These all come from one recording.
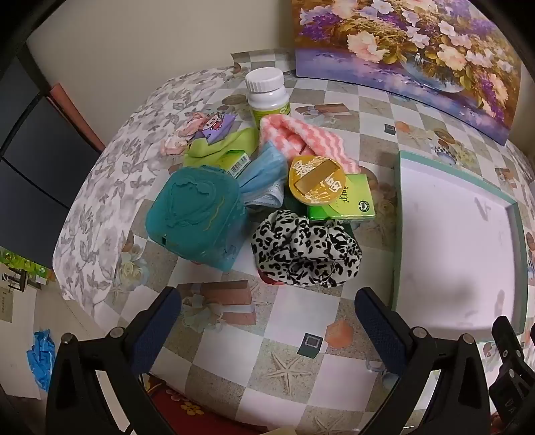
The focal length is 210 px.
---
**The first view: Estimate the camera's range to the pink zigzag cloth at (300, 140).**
225 millimetres.

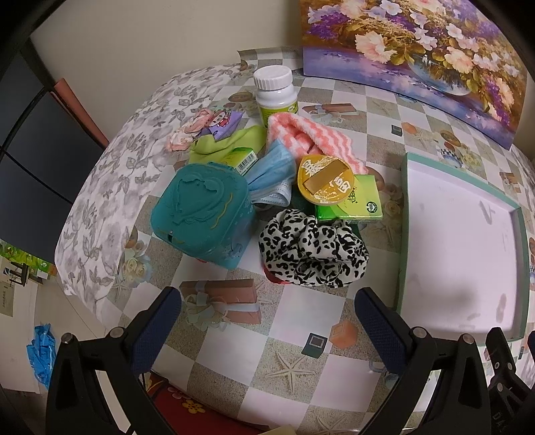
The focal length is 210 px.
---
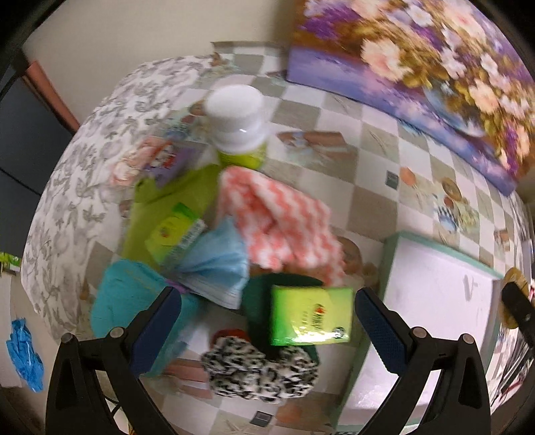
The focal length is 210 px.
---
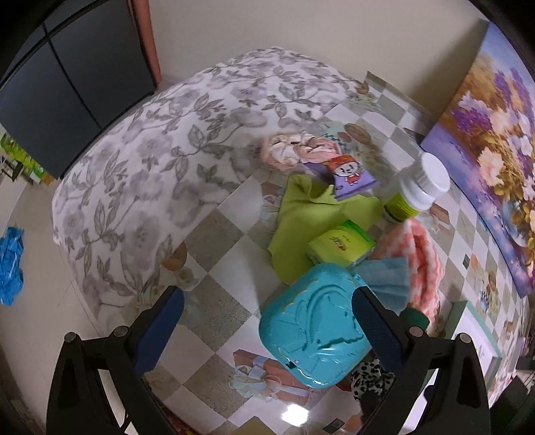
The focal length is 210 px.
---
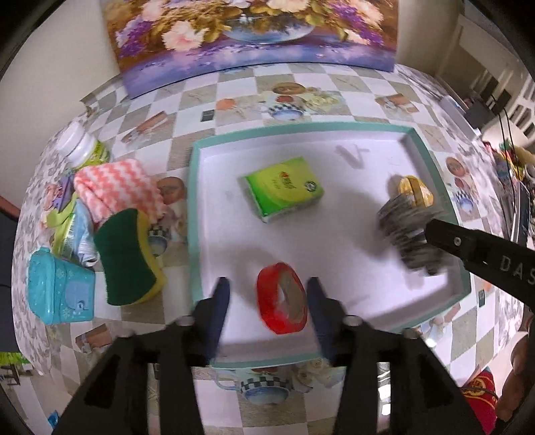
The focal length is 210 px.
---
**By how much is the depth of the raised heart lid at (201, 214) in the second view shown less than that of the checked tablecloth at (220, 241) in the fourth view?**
76 millimetres.

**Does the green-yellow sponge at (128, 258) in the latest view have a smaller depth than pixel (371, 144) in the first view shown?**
Yes.

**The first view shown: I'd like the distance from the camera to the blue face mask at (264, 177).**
222 millimetres.

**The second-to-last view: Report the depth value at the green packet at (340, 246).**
204 millimetres.

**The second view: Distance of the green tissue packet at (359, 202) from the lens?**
173 millimetres.

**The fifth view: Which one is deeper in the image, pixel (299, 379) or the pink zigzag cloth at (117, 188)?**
The pink zigzag cloth at (117, 188).

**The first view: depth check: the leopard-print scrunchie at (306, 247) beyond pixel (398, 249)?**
No.

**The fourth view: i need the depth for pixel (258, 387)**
180 millimetres.

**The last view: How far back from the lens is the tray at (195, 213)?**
192 millimetres.

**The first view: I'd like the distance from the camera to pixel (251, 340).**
195 millimetres.

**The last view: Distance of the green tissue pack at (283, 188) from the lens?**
189 millimetres.

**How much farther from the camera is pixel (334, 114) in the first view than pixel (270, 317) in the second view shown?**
99 millimetres.

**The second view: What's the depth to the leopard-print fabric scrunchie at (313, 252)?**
150 millimetres.

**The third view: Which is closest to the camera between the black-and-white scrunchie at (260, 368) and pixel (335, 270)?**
The black-and-white scrunchie at (260, 368).

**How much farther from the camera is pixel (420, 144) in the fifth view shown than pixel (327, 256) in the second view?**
59 millimetres.

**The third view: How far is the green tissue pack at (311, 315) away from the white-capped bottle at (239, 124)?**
162 millimetres.

